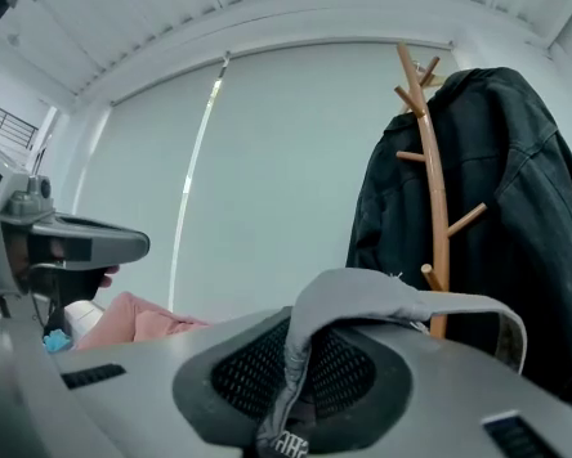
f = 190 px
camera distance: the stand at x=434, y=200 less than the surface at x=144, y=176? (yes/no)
Yes

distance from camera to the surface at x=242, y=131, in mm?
1135 millimeters, roughly.

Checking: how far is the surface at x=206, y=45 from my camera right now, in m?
Roughly 1.248 meters from the viewpoint.

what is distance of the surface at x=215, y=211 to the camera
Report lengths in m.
1.089 meters, roughly.

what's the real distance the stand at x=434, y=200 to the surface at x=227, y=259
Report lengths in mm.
About 953 millimeters, straight-line.

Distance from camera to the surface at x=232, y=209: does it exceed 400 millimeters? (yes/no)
Yes

